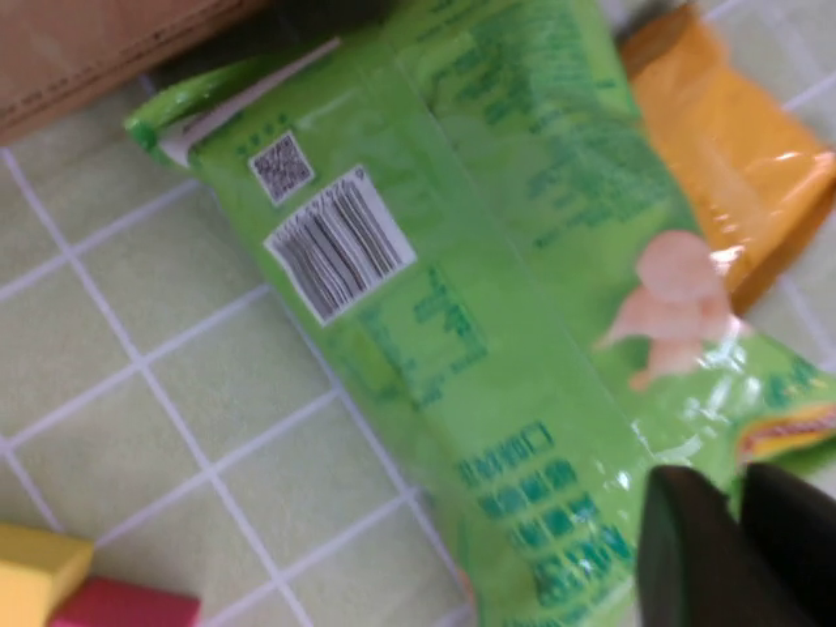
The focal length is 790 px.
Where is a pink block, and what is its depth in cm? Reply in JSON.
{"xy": [102, 604], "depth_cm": 22.5}
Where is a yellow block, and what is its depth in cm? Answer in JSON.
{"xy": [45, 567], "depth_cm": 21.3}
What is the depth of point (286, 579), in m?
0.248
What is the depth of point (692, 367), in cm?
18.5
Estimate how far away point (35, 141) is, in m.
0.247
